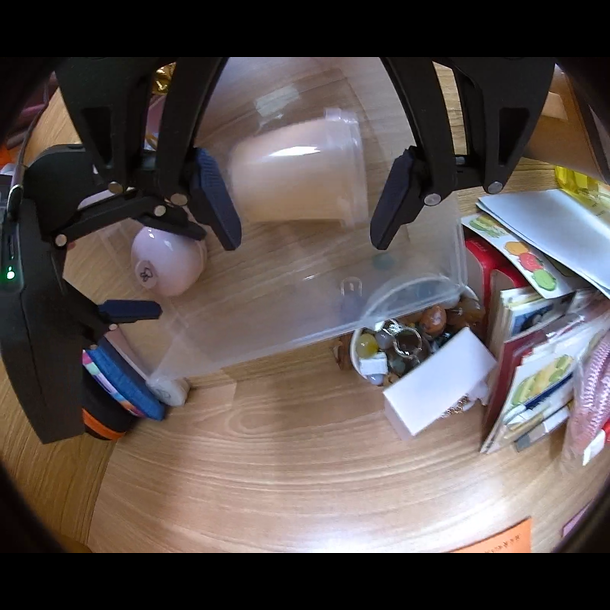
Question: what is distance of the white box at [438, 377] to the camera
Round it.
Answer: Approximately 5 inches.

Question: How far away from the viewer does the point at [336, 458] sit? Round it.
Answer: Somewhere near 7 inches.

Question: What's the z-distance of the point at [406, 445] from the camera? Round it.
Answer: 6 inches.

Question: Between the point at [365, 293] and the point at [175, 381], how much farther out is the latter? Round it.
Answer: 5 inches more distance.

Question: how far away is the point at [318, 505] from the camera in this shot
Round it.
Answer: Roughly 5 inches from the viewpoint.

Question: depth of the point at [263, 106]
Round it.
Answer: Around 5 inches.

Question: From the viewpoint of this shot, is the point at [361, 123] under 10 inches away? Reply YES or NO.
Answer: YES.

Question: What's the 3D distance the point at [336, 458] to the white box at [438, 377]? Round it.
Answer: Looks like 4 inches.

